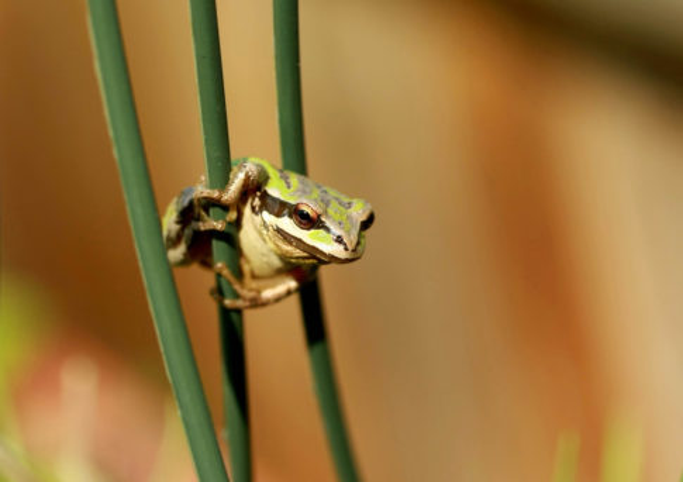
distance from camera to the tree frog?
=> 15.6 cm.
